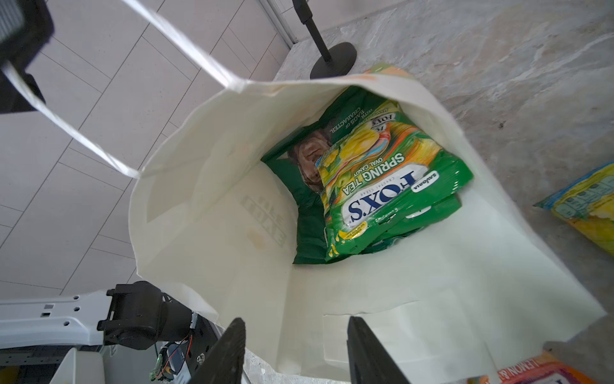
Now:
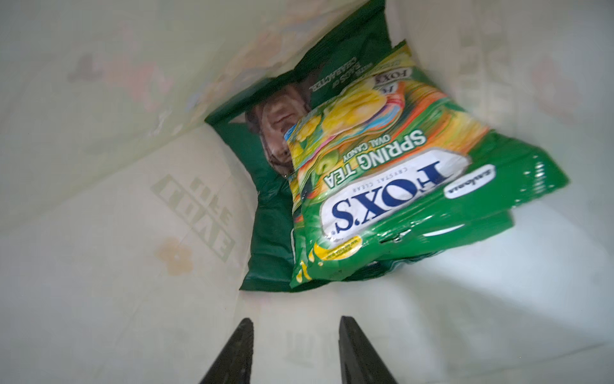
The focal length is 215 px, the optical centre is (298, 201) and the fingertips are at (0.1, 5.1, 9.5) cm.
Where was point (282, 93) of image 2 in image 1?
[311, 136]
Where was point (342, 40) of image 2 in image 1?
[349, 98]
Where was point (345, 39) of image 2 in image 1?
[351, 97]
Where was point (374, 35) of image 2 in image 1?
[370, 92]
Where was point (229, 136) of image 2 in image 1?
[276, 168]
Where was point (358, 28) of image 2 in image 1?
[358, 89]
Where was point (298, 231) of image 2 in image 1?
[328, 226]
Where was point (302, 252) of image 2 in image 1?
[332, 238]
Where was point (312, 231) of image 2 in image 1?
[337, 223]
